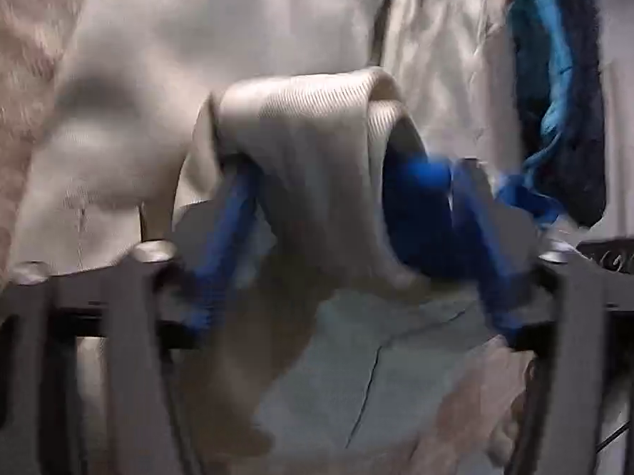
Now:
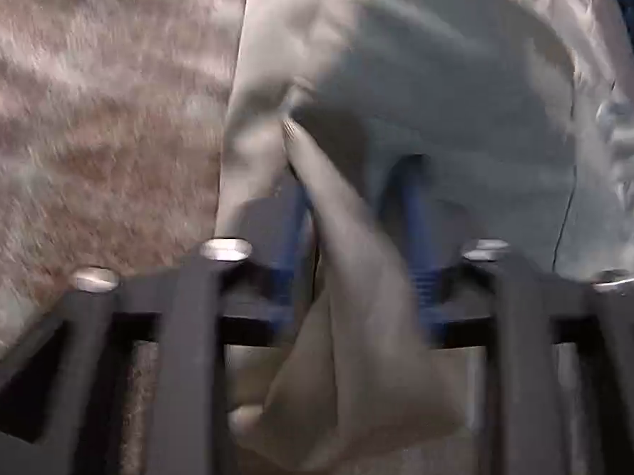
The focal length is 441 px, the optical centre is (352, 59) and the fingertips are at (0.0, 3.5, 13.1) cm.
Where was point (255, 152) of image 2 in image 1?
[75, 143]
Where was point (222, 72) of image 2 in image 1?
[53, 45]
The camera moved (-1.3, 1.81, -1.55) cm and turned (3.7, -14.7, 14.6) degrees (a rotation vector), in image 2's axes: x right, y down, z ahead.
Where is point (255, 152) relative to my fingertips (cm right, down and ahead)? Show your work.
Same point in image 1: (75, 143)
Lens distortion: too large to triangulate
Depth ≈ 13.3 cm
Right of the camera = (x − centre x) × depth ÷ focal length = (255 − 352) × 13.3 ÷ 441 = -2.9 cm
Down from the camera = (y − centre y) × depth ÷ focal length = (152 − 59) × 13.3 ÷ 441 = 2.8 cm
Offset = (right, down, depth) − fingertips = (-2.9, 2.8, 13.3) − (0.0, 3.5, 13.1) = (-2.9, -0.7, 0.2) cm
Would closing now pinch that exact spot? maybe
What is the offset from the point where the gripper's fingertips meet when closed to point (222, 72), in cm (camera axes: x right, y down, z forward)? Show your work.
Same point in image 1: (53, 45)
Lens distortion: too large to triangulate
Depth ≈ 14.7 cm
Right of the camera = (x − centre x) × depth ÷ focal length = (222 − 352) × 14.7 ÷ 441 = -4.3 cm
Down from the camera = (y − centre y) × depth ÷ focal length = (72 − 59) × 14.7 ÷ 441 = 0.4 cm
Offset = (right, down, depth) − fingertips = (-4.3, 0.4, 14.7) − (0.0, 3.5, 13.1) = (-4.3, -3.1, 1.6) cm
Would closing now pinch that exact spot? no
